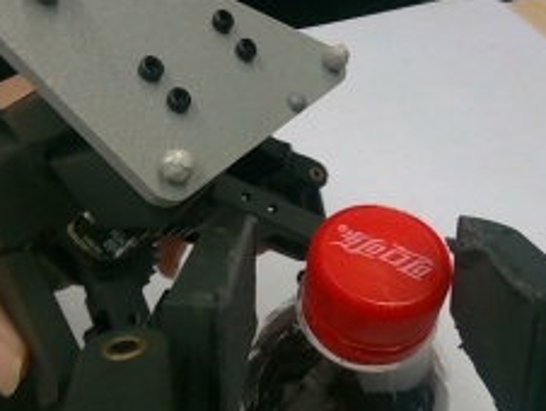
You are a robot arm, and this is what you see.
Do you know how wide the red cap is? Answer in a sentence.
Measured across, the red cap comes to 2.8 centimetres.

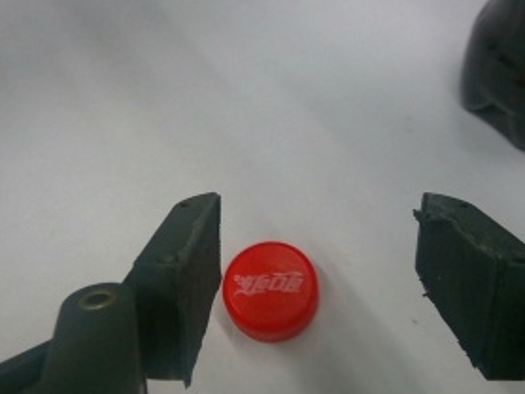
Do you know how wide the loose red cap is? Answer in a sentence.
Measured across, the loose red cap comes to 2.8 centimetres.

